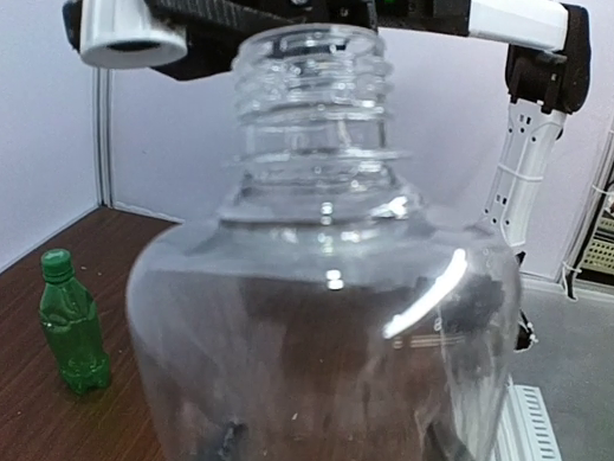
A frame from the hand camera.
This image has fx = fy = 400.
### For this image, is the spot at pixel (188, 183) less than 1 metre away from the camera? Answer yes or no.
Yes

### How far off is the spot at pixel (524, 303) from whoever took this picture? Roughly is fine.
63 centimetres

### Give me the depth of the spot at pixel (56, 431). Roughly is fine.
31 centimetres

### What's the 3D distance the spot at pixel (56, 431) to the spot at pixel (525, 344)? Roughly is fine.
62 centimetres

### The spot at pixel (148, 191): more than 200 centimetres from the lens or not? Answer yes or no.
No

